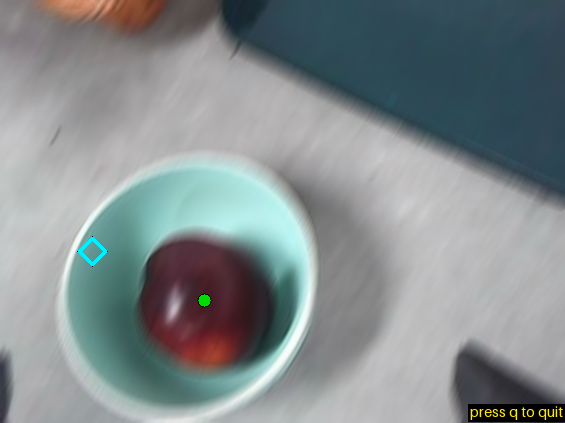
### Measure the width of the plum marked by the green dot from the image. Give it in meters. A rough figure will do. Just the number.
0.06

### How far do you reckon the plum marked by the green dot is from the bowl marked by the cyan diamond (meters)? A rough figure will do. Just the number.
0.08

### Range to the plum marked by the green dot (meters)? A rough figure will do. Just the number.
0.31

